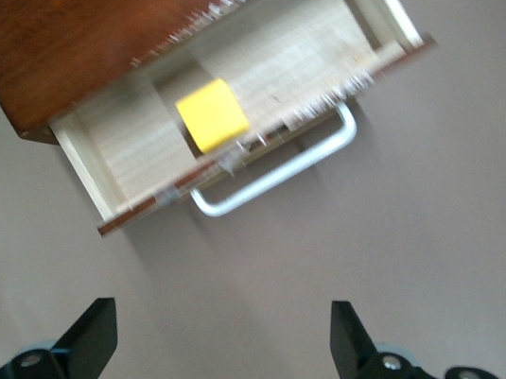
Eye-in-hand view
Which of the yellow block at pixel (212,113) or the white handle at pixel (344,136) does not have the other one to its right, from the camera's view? the white handle
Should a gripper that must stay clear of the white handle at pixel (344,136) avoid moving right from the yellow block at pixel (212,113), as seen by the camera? yes
